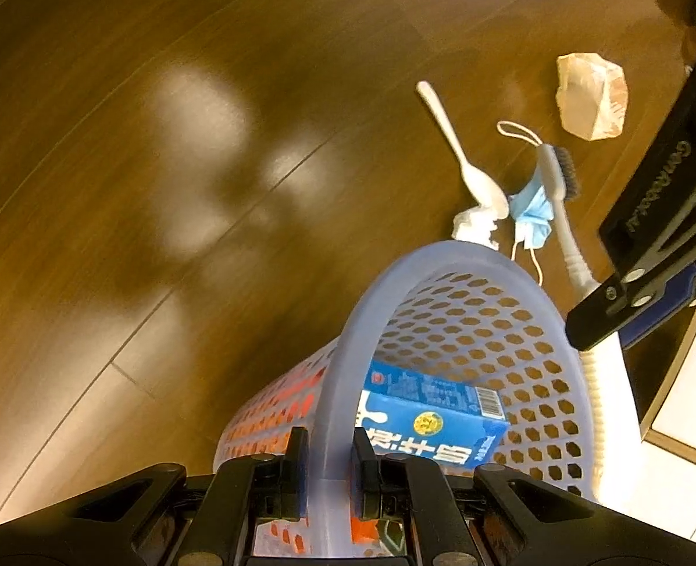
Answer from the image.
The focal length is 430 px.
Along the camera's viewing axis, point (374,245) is 36.6 centimetres out.
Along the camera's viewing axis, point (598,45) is 51.4 centimetres out.
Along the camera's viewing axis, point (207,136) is 29.1 centimetres out.
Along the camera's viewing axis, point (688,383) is 49.8 centimetres out.
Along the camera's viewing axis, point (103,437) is 27.4 centimetres out.
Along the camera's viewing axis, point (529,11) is 43.5 centimetres out.
